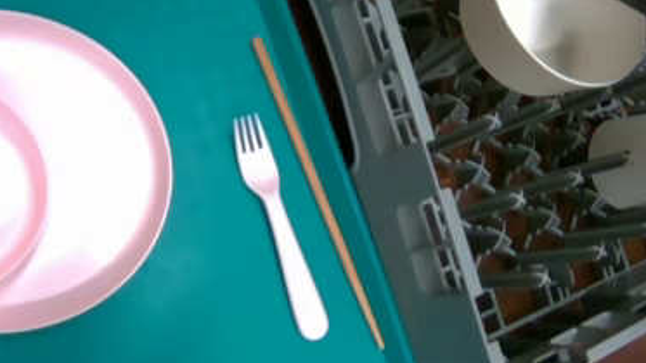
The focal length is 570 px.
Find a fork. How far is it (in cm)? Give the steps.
Location: (251, 142)
Edge pixels: (241, 117), (315, 339)
Size in pixels = √((315 - 241)² + (339 - 117)²) = 234 px
True size ≈ 16.1 cm
Distance = focal length · true size / size in pixels = 570 · 16.1 / 234 = 39.2 cm
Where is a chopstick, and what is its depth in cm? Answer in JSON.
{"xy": [258, 42], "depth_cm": 39.7}
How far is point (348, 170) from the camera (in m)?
0.402
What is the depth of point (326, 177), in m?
0.405
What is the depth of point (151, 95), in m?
0.370
